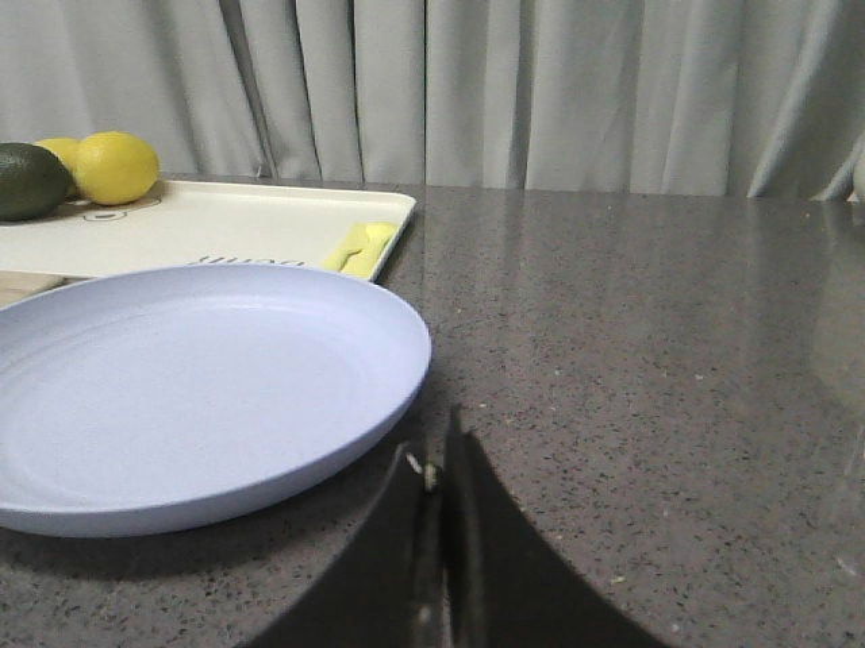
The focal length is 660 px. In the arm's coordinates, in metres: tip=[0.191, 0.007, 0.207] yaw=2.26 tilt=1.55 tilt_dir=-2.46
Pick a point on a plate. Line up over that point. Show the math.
Plate: at (176, 398)
Going straight down, the gripper lands: below the picture
Error right in the picture ≈ -0.127 m
Error up in the picture ≈ 0.187 m
Picture right, in the arm's axes = (cos(yaw), sin(yaw)) = (cos(2.26), sin(2.26)) = (-0.636, 0.772)
Picture up, in the arm's axes = (-sin(yaw), cos(yaw)) = (-0.772, -0.636)
Move = error right × picture right + error up × picture up = -0.127 × (-0.636, 0.772) + 0.187 × (-0.772, -0.636) = (-0.064, -0.217) m
Target = tip + move = (0.191, 0.007) + (-0.064, -0.217) = (0.127, -0.210) m
Length of the move = √((-0.064)² + (-0.217)²) = 0.226 m
Lined up to begin with (within 0.02 m)? 0.226 ≥ 0.02, so no
